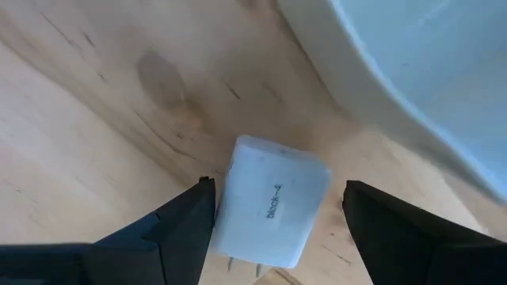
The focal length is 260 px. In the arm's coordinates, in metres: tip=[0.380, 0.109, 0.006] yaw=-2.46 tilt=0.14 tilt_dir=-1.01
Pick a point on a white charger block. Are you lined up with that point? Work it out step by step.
White charger block: at (270, 201)
Spot straight below the gripper: (282, 187)
Error right in the image ~ -0.006 m
Error up in the image ~ -0.001 m
Image right, in the arm's axes = (cos(yaw), sin(yaw)) = (cos(-2.46), sin(-2.46)) = (-0.777, -0.630)
Image up, in the arm's axes = (-sin(yaw), cos(yaw)) = (0.630, -0.777)
Move = error right * image right + error up * image up = -0.006 * (-0.777, -0.630) + (-0.001) * (0.630, -0.777) = (0.004, 0.005) m
Goal = tip + move = (0.380, 0.109) + (0.004, 0.005) = (0.384, 0.114) m
Distance to move = sqrt(0.004**2 + 0.005**2) = 0.006 m
Lined up (within 0.02 m)? 0.006 < 0.02, so yes
